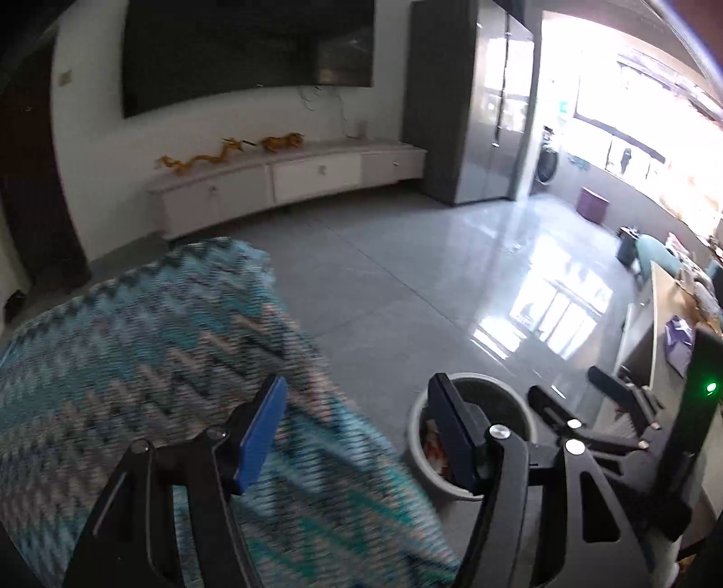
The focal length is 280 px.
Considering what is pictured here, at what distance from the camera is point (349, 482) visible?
17.4 cm

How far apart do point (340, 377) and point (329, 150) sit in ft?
4.255

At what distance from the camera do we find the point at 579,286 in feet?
4.083

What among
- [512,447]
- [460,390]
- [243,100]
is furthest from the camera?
[243,100]

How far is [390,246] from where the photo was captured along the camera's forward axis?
135.3cm

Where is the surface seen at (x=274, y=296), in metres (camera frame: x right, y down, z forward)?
(-0.107, -0.011, 0.346)

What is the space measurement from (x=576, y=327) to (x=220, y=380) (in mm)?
1365

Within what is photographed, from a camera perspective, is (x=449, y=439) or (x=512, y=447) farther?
(x=449, y=439)

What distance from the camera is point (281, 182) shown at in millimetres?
1364

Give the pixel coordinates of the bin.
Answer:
(418, 430)

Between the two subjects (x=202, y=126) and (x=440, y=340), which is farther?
(x=202, y=126)

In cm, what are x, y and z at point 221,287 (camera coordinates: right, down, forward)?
(-17.8, -2.3, 33.2)

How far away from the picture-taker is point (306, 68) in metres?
1.179

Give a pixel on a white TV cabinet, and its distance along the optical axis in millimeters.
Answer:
[289,181], 1384 millimeters

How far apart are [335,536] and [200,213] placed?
1.436m

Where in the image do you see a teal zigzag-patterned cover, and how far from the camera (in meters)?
(136,344), 0.251 meters

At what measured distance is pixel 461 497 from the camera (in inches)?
12.67

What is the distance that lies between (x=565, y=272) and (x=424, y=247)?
0.935 m

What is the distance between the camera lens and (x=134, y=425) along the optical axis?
0.589ft

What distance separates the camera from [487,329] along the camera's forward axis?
3.129ft
